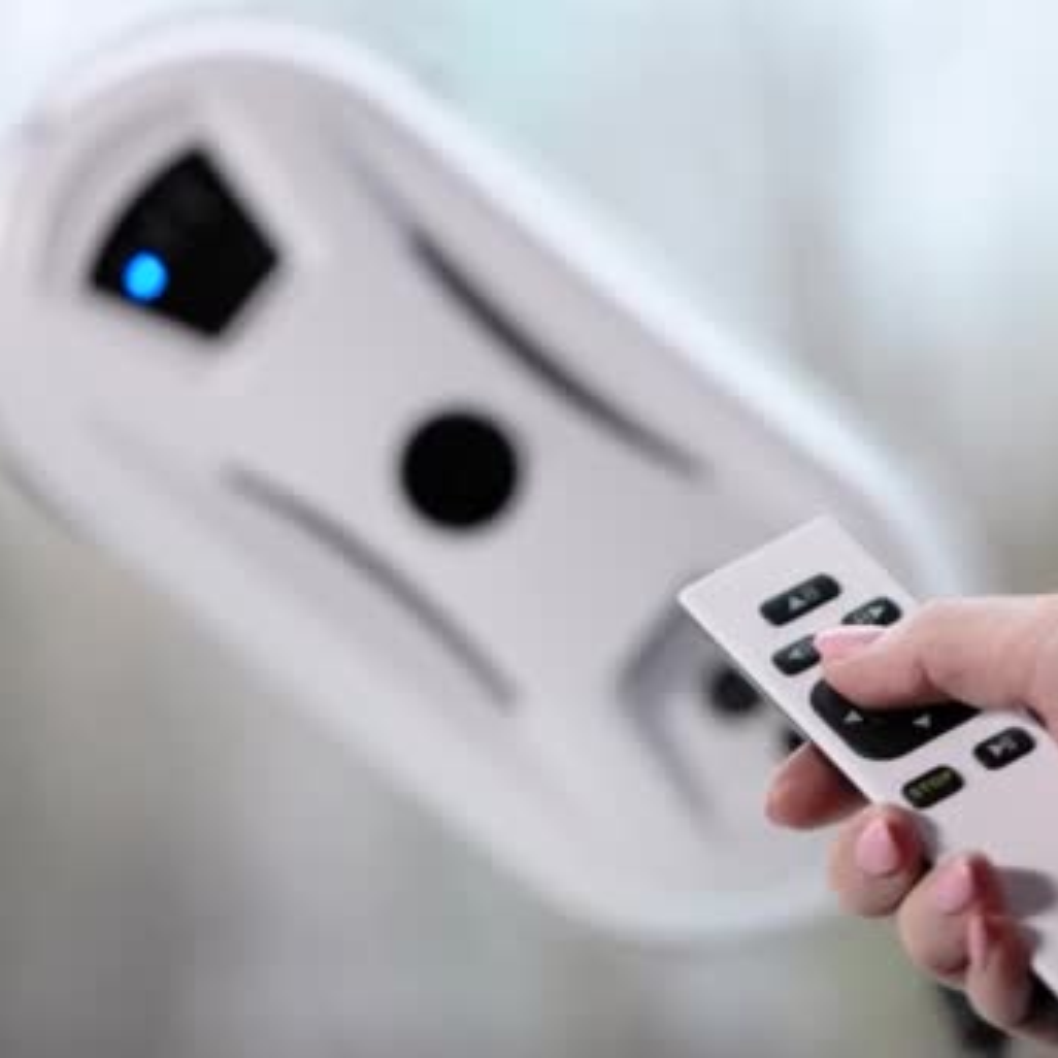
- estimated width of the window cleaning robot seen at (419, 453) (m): 0.12
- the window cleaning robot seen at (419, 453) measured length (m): 0.25
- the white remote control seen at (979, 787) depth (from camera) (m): 0.71
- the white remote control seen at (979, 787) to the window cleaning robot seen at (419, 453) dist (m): 0.22
